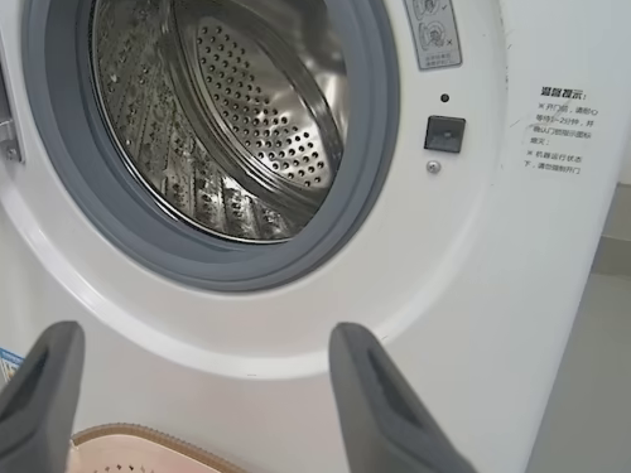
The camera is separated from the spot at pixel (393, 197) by 41 cm.
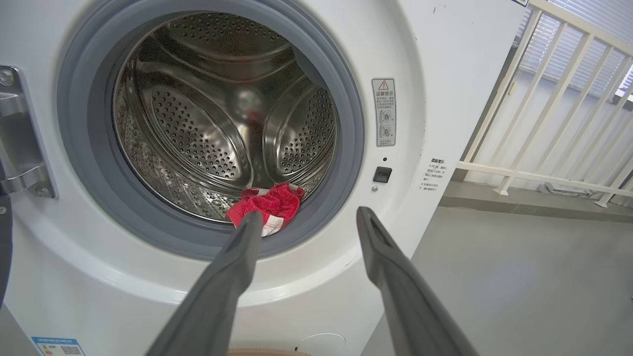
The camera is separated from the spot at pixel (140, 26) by 20 cm.
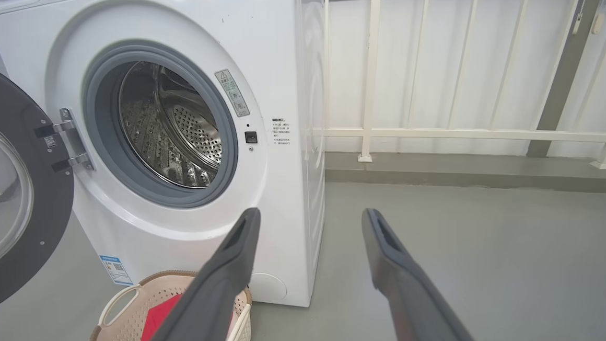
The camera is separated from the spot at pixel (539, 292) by 59 cm.
